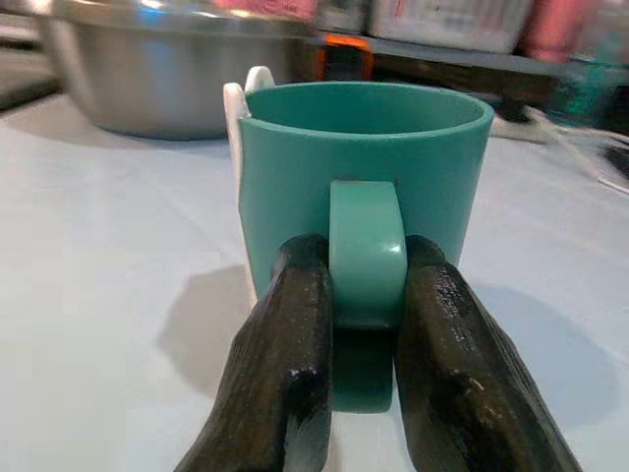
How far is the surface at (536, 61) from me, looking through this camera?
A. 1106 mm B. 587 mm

B. 587 mm

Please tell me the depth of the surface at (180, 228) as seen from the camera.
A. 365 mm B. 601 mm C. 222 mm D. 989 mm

C. 222 mm

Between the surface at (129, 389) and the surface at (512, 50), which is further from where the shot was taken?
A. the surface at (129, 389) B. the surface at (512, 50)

B. the surface at (512, 50)

